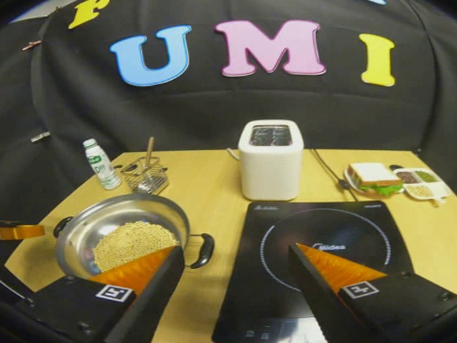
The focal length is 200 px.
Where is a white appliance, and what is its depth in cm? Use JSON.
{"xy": [269, 140], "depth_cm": 37.5}
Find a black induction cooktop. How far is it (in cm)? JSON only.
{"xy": [266, 320], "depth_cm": 16.6}
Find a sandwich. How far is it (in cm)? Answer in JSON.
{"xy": [372, 177], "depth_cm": 36.1}
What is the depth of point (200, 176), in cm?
53.8
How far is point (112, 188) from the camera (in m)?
0.513
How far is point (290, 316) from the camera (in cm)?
16.5
